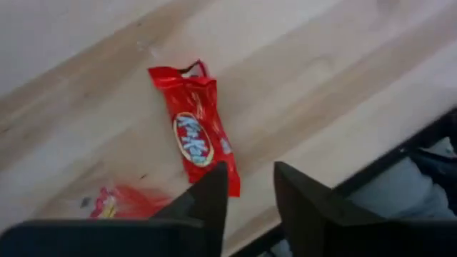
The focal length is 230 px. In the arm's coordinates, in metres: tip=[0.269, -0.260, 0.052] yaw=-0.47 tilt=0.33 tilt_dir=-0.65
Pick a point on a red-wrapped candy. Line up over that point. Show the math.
Red-wrapped candy: pixel (193, 132)
Going straight down, the gripper lands at: (226, 137)
Gap right in the image ≈ -0.021 m
Gap up in the image ≈ 0.005 m
Image right, in the arm's axes = (cos(yaw), sin(yaw)) = (cos(-0.47), sin(-0.47)) = (0.892, -0.453)
Image up, in the arm's axes = (-sin(yaw), cos(yaw)) = (0.453, 0.892)
Move = gap right · image right + gap up · image up = -0.021 · (0.892, -0.453) + 0.005 · (0.453, 0.892) = (-0.016, 0.014) m
Goal = tip + move = (0.269, -0.260) + (-0.016, 0.014) = (0.253, -0.246) m
Length of the move = √((-0.016)² + 0.014²) = 0.021 m
Lined up before moving (within 0.02 m)? 0.021 ≥ 0.02, so no
